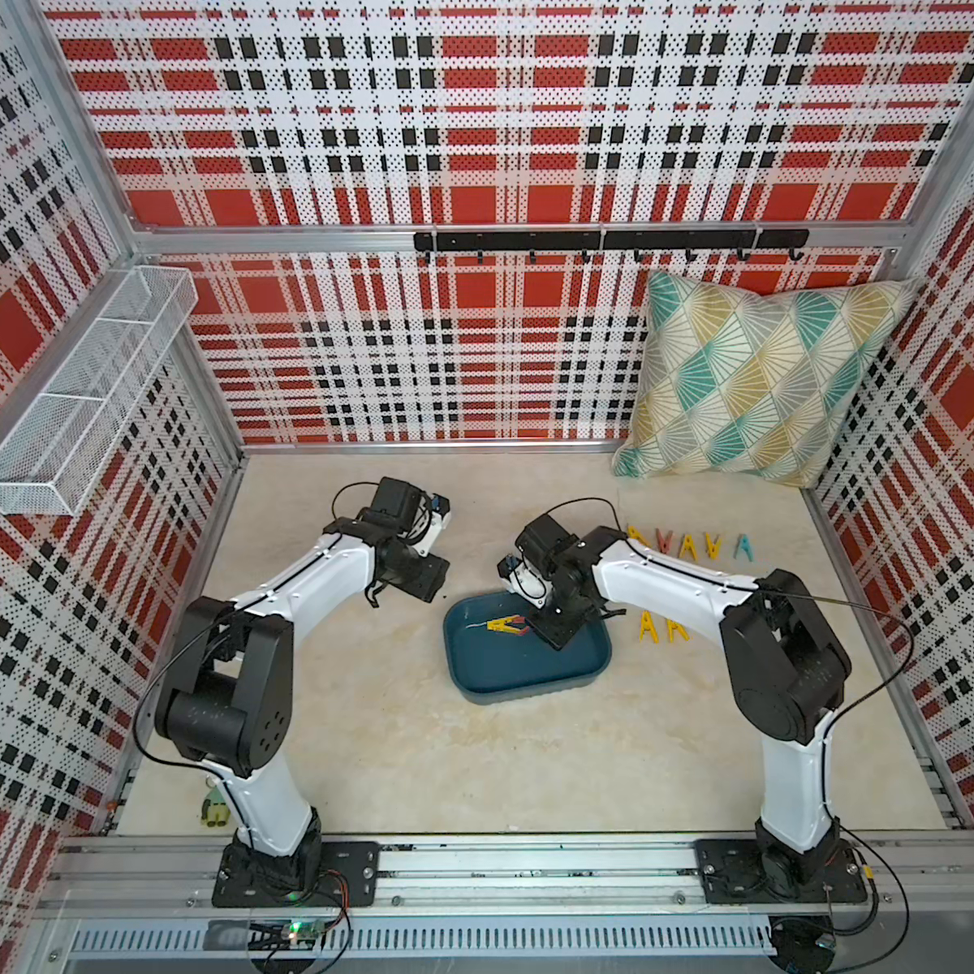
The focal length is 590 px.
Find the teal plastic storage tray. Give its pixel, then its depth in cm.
(489, 659), 94.7 cm
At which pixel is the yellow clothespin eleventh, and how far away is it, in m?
(648, 629), 0.967 m
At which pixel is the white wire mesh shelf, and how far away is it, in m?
(49, 462), 0.700 m
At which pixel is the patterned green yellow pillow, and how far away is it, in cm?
(730, 381), 95.7 cm
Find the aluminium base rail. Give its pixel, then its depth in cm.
(550, 904), 74.1 cm
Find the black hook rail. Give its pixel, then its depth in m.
(676, 241), 0.923 m
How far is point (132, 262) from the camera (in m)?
0.901
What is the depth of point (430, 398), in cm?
121.7
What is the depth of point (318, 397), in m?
1.212
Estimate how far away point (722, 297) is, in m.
0.924
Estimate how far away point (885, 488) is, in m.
1.015
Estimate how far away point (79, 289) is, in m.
0.824
